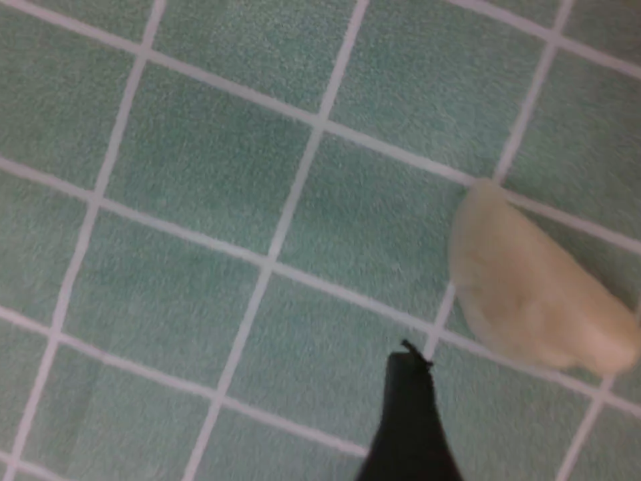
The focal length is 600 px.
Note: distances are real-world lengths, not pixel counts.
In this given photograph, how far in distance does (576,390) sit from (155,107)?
142mm

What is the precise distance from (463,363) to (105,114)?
12.2cm

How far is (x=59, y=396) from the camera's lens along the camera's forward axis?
0.175 meters

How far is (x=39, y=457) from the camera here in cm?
17.8

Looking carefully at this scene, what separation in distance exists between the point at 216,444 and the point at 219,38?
11.5 centimetres

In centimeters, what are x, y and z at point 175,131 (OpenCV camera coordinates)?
(-4.0, -3.0, 16.8)

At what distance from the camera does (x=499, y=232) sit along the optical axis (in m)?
0.167

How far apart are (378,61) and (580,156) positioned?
0.061 m

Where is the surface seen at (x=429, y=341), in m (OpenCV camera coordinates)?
(0.031, 0.029, 0.171)

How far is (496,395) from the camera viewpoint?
172 millimetres

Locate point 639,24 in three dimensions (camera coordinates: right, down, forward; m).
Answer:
(0.086, -0.058, 0.165)

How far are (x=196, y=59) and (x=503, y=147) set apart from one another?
0.287ft

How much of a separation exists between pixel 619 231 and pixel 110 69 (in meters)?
0.147

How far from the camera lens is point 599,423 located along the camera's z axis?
0.173 metres

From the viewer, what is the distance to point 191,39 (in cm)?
16.6

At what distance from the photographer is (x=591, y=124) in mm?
166

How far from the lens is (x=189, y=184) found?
0.169 meters

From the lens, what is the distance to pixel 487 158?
6.58 inches
